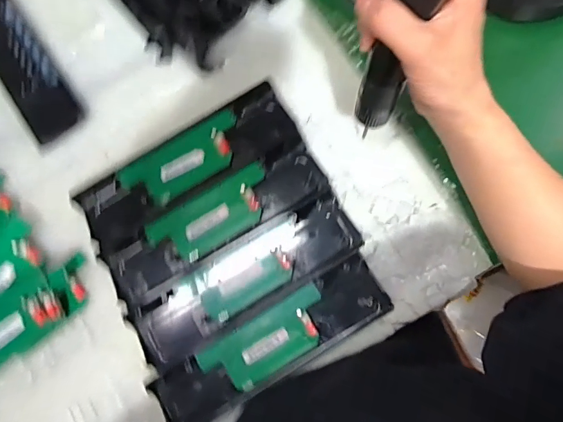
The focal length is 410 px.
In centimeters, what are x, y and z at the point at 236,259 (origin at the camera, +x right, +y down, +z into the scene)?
(-4.7, 5.1, 42.5)

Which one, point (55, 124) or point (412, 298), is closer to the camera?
point (412, 298)

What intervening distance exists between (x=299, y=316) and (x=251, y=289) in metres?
0.056

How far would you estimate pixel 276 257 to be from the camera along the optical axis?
41.8 centimetres

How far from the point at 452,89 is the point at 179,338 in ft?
1.092

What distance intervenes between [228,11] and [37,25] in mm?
237

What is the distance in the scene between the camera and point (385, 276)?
413 millimetres

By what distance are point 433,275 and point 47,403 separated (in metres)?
0.422

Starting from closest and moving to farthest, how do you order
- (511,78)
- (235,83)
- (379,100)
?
(379,100) → (235,83) → (511,78)

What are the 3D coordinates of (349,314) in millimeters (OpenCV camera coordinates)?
(69, 105, 409)

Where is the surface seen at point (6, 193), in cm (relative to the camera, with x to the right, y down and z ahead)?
(-31.0, -2.0, 46.4)

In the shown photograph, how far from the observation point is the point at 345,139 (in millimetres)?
444

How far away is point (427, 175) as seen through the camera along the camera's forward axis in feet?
1.409

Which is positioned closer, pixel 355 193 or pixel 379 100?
pixel 379 100

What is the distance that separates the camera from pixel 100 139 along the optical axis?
463 mm

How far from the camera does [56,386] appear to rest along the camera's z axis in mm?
431

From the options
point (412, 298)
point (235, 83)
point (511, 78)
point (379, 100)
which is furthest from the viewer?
point (511, 78)

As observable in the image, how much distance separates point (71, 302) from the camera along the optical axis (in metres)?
0.432

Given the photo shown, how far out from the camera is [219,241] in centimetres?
42.6

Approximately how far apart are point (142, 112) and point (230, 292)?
224 mm

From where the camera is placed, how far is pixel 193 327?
16.28 inches

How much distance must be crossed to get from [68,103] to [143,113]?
9.2 cm

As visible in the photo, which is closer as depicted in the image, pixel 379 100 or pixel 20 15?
pixel 379 100
